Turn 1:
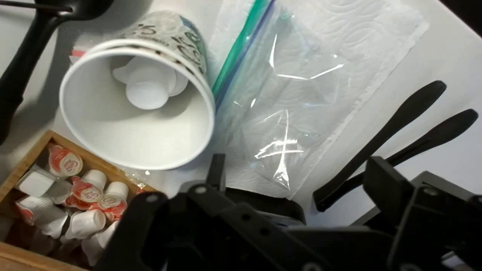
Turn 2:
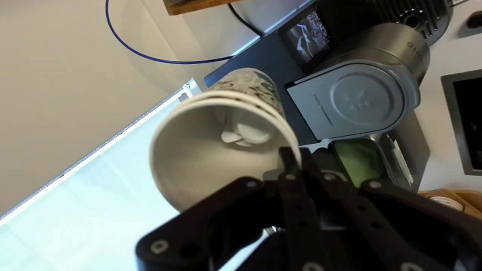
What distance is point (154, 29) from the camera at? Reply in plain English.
0.935 m or so.
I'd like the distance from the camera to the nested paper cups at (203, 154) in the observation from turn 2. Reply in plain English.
Looks like 0.206 m.
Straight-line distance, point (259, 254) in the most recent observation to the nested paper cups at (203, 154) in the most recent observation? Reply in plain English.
Roughly 0.128 m in a straight line.
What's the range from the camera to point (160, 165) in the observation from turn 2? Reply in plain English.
Roughly 0.173 m.
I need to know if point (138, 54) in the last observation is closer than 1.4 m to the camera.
yes
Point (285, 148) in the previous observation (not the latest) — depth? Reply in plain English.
The camera is 0.352 m from point (285, 148) in the previous observation (not the latest).
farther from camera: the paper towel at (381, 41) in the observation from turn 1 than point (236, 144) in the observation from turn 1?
no
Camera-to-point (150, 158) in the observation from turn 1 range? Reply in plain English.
Roughly 0.197 m.
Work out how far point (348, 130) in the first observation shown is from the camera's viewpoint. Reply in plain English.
Around 0.340 m.
